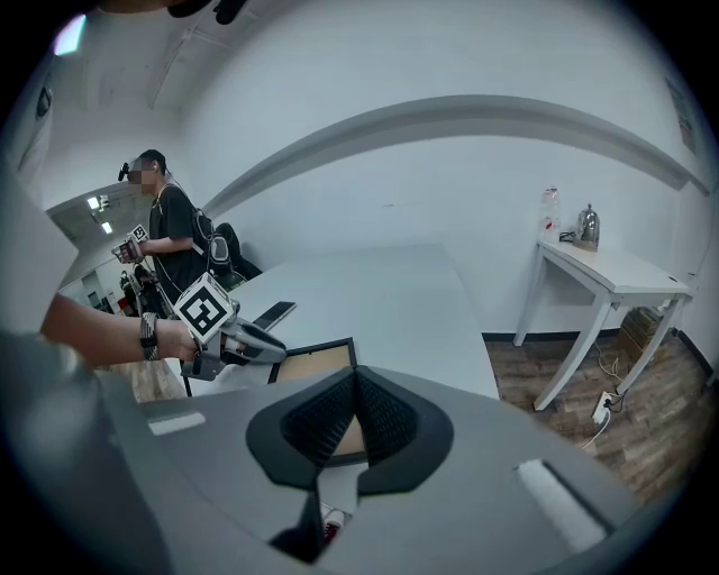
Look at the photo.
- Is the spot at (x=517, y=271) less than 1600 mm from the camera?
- Yep.
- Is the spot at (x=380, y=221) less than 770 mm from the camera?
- Nope.
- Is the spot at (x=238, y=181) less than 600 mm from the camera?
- Nope.
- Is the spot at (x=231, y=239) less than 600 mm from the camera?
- Nope.
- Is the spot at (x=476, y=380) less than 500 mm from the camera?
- Yep.
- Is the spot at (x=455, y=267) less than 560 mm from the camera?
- Nope.
